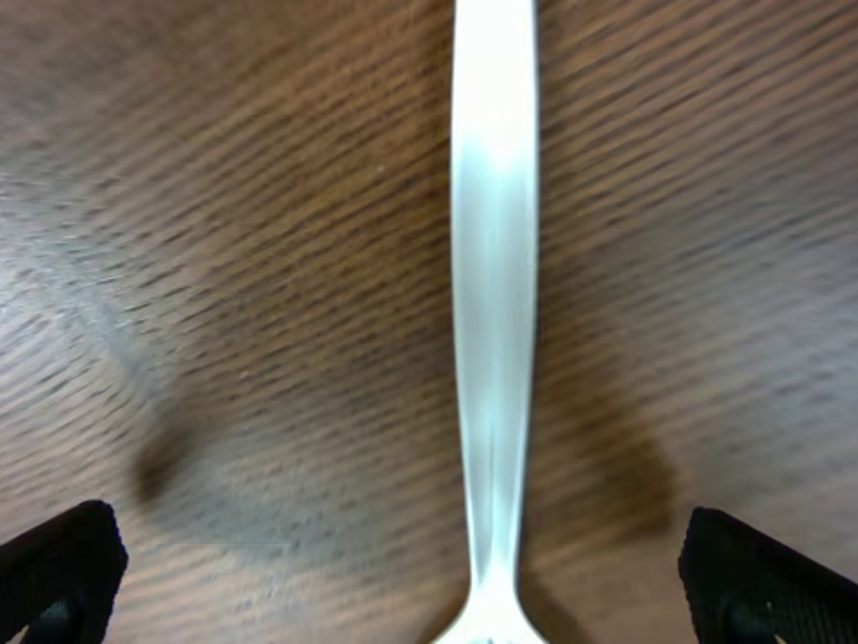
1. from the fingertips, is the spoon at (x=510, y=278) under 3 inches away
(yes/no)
yes
